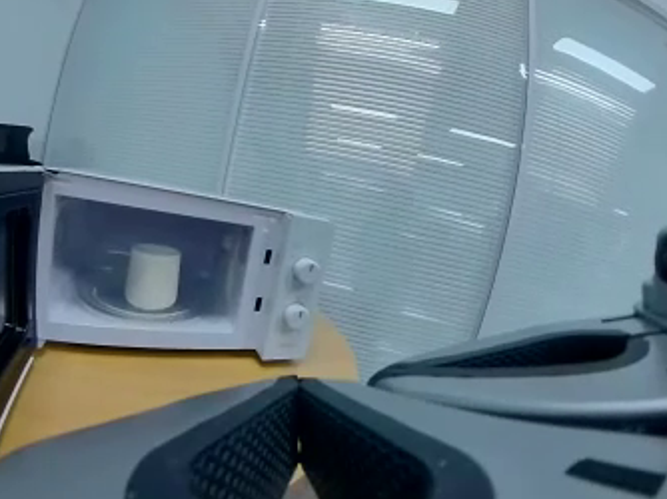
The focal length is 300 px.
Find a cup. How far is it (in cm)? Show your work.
Location: (150, 276)
Edge pixels: (126, 275), (178, 282)
Apparent size = √((178 - 126)² + (282 - 275)²) = 52 px
Real size ≈ 8.5 cm
Depth = focal length × real size / apparent size = 300 × 8.5 / 52 = 49.0 cm
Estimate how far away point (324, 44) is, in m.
1.10
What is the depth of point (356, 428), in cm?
7.3
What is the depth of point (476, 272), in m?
1.03
